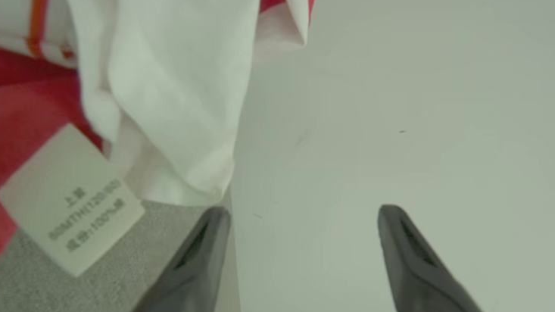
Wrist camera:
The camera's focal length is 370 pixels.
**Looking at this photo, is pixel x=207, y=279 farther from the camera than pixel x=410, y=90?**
No.

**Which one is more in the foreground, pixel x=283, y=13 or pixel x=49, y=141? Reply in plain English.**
Going with pixel x=49, y=141.

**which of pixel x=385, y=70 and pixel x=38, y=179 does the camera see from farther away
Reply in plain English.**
Pixel x=385, y=70 is further.

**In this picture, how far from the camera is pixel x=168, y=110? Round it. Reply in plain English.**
0.10 metres, roughly.

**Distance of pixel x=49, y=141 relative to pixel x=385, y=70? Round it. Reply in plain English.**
It's about 0.50 metres.

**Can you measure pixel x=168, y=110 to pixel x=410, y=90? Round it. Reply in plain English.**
My estimate is 0.49 metres.

